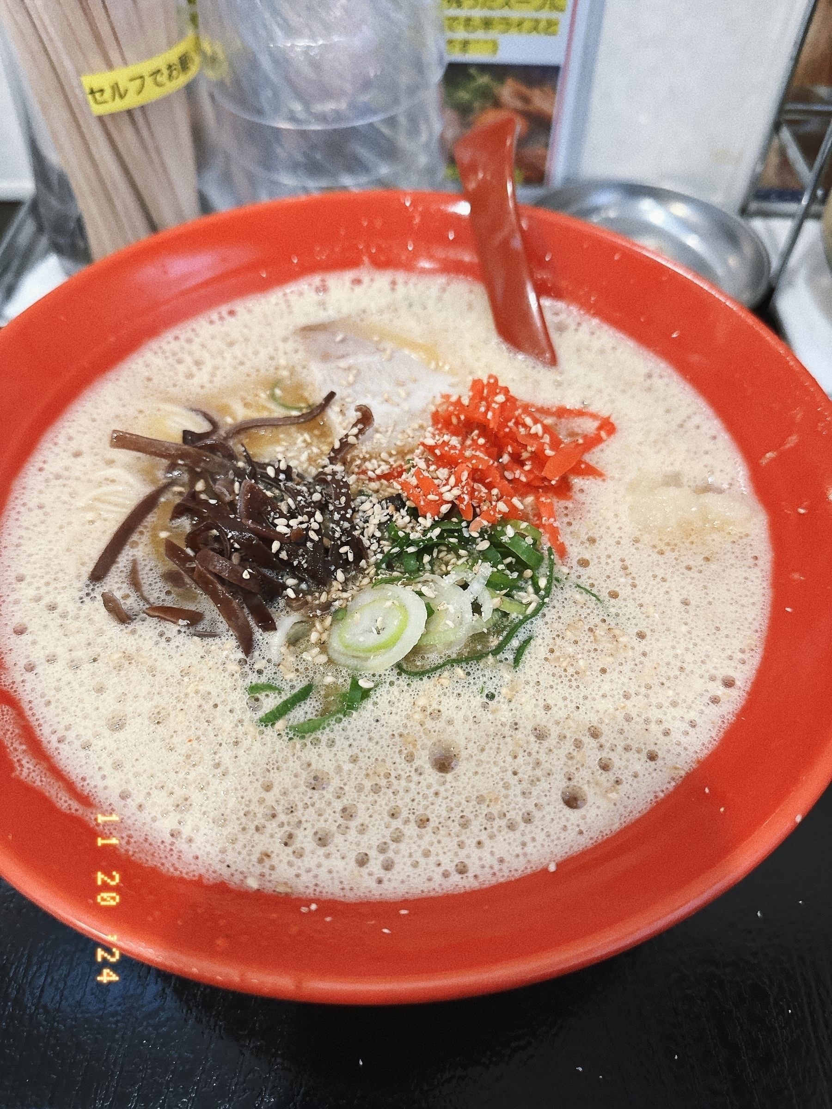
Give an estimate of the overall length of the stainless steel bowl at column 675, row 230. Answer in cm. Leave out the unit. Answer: 9.6
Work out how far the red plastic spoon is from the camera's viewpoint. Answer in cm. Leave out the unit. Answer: 30.5
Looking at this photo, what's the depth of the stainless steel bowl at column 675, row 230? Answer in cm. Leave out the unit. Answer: 37.5
